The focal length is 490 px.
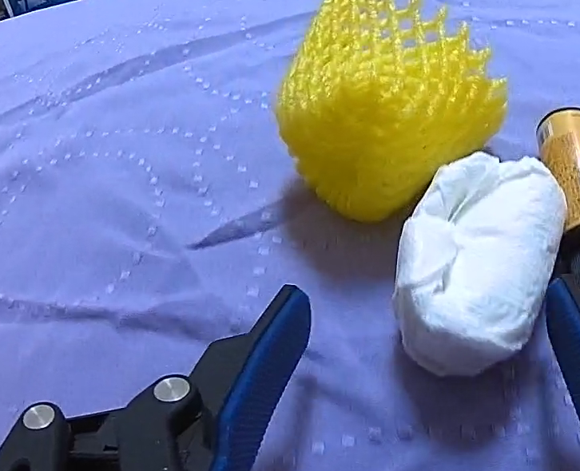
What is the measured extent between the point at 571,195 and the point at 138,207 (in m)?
0.159

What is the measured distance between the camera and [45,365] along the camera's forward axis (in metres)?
0.159

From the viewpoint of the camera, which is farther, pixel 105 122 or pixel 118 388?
pixel 105 122

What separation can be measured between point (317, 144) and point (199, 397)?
0.085 m

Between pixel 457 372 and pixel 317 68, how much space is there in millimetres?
93

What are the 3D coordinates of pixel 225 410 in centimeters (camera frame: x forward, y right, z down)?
(8.2, -1.2, 3.0)

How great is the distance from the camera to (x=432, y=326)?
10.2 cm

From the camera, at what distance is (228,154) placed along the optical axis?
200 millimetres

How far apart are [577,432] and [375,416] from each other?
54mm

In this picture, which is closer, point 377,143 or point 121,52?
point 377,143

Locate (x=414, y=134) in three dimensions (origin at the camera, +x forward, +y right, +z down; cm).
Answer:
(13.2, 3.4, -2.8)

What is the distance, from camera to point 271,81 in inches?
8.88

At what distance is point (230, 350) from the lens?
9.8 centimetres

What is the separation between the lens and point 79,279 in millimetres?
178

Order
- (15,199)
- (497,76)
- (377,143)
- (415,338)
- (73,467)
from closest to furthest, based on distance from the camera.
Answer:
1. (73,467)
2. (415,338)
3. (377,143)
4. (497,76)
5. (15,199)

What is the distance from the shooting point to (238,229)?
174 mm

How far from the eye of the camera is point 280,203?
17.7cm

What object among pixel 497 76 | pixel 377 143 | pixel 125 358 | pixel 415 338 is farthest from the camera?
pixel 497 76

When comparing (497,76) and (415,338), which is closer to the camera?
(415,338)

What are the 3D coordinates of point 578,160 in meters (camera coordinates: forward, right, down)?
(0.130, 0.088, -0.022)

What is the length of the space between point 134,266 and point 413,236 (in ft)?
0.353

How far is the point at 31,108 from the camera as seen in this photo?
0.270m

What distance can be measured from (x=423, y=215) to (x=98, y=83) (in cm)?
22.4
